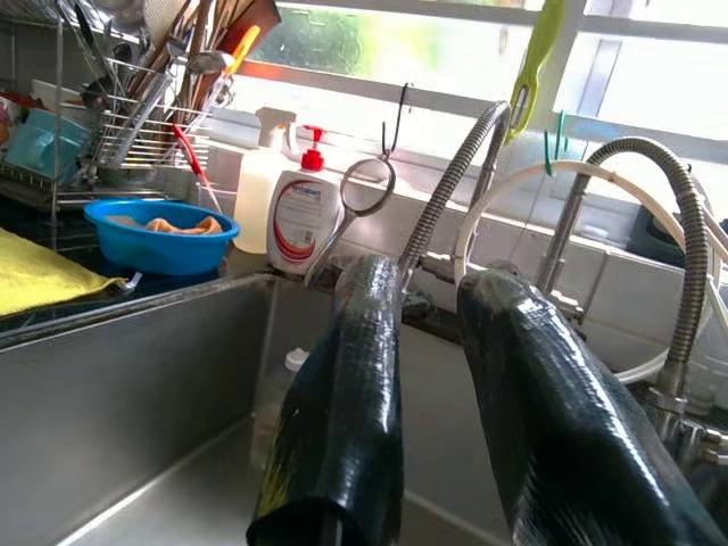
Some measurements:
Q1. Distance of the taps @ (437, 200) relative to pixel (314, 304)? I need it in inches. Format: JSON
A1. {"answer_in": 10.7}

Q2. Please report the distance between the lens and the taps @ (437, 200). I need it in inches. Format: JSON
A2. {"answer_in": 14.1}

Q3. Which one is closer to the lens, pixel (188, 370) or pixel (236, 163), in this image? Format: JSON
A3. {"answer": "pixel (188, 370)"}

